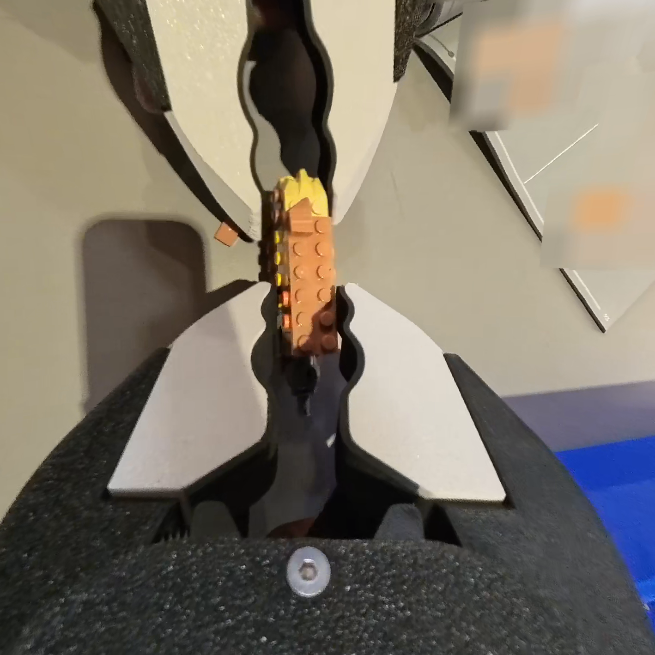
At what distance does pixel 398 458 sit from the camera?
0.071m

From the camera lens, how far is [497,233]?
0.659ft

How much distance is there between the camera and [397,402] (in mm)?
83

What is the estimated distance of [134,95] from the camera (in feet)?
0.494

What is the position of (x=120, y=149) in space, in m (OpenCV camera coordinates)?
(-0.088, -0.075, 0.149)

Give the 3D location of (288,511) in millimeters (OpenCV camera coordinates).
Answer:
(-18, 80, 166)

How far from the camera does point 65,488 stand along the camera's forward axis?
6.2 centimetres

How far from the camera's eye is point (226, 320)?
104mm

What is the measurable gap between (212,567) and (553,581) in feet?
0.158

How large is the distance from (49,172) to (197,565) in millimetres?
161

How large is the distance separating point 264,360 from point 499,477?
6.1cm

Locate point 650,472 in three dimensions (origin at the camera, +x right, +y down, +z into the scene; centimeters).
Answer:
(12.9, 5.8, 16.0)

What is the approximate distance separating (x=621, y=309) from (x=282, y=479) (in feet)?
0.688

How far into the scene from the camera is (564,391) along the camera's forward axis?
21.0 cm

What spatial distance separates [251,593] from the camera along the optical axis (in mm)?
49

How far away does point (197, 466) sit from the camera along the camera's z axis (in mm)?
67
